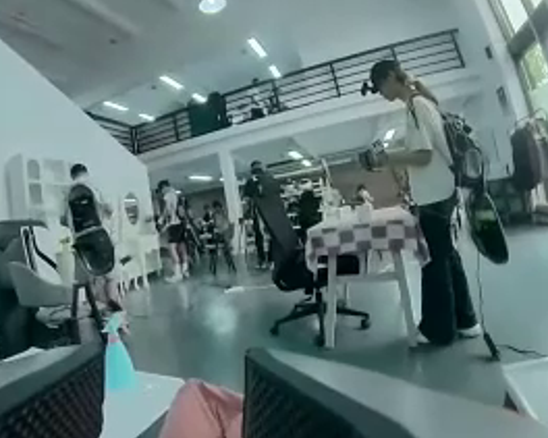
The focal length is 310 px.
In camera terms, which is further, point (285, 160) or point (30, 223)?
point (285, 160)

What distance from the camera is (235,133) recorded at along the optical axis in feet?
21.095

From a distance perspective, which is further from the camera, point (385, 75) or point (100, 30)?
point (100, 30)

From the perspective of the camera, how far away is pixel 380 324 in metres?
2.188

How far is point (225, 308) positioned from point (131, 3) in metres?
6.591

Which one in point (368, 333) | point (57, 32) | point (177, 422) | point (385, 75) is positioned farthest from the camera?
point (57, 32)

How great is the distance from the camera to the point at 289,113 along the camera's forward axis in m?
6.144

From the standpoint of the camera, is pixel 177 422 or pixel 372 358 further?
pixel 372 358

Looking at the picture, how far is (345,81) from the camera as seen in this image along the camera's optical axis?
19.564 feet

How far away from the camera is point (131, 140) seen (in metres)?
7.149

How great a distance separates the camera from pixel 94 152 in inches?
161.59

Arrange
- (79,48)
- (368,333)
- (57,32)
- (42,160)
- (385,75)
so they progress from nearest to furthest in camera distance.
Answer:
(385,75) < (368,333) < (42,160) < (57,32) < (79,48)

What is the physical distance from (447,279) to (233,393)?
1502mm

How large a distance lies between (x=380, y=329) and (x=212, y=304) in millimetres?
1723

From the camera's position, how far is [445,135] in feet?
5.282

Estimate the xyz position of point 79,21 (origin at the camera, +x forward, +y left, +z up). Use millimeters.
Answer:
(5267, 4089, 4472)

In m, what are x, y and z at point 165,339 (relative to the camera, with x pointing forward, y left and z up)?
(2.285, 0.813, -0.966)

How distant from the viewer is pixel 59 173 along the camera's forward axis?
3.145m

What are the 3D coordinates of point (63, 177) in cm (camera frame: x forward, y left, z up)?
(321.9, 254.5, 49.5)

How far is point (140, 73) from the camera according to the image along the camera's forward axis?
6639 millimetres

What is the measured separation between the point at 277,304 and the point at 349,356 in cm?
124.3

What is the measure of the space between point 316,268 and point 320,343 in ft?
1.718

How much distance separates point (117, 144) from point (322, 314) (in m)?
4.316
